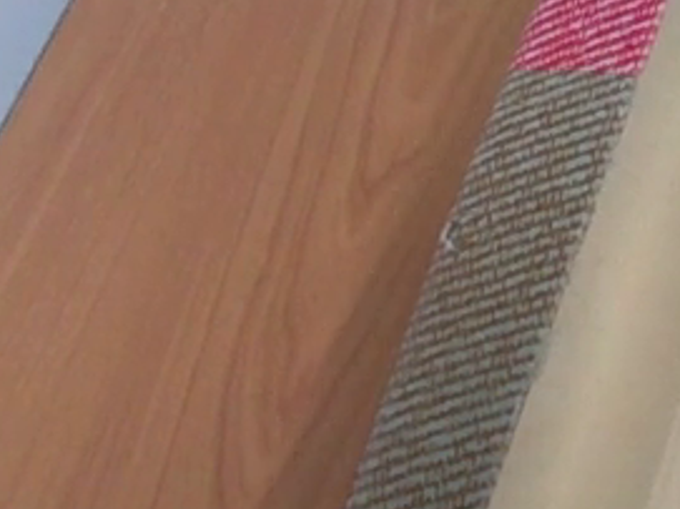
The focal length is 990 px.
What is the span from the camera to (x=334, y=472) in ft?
0.746

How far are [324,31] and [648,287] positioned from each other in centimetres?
20.8

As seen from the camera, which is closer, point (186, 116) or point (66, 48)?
point (186, 116)

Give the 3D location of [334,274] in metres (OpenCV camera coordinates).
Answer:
(-0.002, 0.006, 0.261)

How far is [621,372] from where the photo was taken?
0.124 meters

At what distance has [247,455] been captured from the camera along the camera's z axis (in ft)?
0.798

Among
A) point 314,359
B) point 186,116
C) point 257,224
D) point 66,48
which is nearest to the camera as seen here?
point 314,359

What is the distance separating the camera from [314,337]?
252 mm

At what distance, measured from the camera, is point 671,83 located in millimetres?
132

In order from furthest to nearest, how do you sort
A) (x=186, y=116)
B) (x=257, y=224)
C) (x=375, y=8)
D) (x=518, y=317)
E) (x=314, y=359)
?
(x=186, y=116), (x=375, y=8), (x=257, y=224), (x=314, y=359), (x=518, y=317)

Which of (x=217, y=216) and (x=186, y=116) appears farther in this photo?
(x=186, y=116)

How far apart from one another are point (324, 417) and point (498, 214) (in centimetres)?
16.2

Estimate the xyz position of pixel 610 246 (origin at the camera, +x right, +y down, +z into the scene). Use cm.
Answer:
(3.4, -0.1, 12.6)

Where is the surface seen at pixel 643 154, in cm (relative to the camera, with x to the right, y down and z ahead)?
(3.8, -1.2, 12.9)

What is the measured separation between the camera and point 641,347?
12.6cm

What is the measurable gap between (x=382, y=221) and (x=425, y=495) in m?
0.192

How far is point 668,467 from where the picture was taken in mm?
130

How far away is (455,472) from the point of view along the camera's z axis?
7.2 centimetres

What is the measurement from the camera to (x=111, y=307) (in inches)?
11.91

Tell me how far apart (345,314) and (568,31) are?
16.6 centimetres

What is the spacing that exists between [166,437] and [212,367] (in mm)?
23

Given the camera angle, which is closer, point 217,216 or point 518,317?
point 518,317
